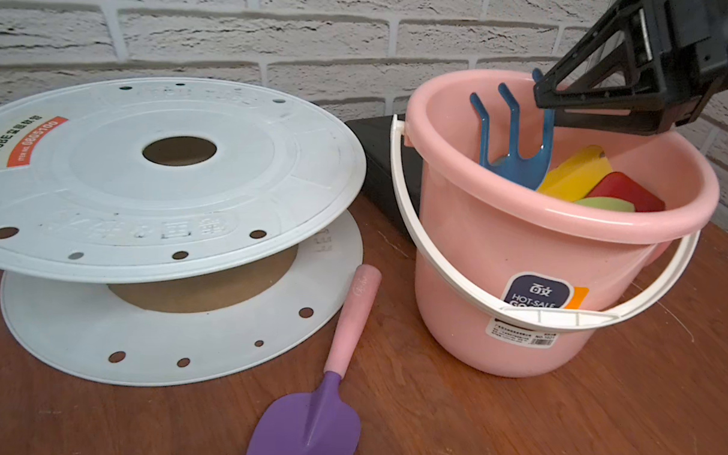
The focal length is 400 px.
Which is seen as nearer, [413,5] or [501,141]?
[501,141]

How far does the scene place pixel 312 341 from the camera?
0.346m

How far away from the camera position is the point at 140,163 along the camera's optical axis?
0.354 meters

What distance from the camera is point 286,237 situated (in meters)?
0.294

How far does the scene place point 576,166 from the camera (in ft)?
1.055

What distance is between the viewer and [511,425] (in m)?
0.288

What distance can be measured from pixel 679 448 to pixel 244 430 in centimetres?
34.0

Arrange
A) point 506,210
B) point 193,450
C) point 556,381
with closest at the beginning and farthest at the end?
1. point 506,210
2. point 193,450
3. point 556,381

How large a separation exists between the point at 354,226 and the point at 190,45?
0.240 metres

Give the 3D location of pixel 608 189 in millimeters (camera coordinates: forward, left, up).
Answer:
(308, -201, 30)

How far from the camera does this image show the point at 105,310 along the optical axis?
365mm

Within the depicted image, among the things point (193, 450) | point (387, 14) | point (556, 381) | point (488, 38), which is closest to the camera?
point (193, 450)

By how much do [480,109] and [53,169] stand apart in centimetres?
31.9

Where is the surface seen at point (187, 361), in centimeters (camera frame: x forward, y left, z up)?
(32.9, 13.1, -9.8)

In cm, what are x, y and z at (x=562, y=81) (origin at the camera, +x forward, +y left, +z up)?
(32.5, -16.5, 11.1)

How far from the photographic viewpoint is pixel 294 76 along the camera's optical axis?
0.540 m

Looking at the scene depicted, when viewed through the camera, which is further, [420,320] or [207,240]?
[420,320]

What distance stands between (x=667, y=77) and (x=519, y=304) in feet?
0.543

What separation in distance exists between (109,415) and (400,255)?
0.267 m

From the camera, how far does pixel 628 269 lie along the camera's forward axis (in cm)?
22.9

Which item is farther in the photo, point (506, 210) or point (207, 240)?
point (207, 240)

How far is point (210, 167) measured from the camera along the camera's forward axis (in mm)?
356

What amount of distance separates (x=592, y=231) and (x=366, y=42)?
42.9cm
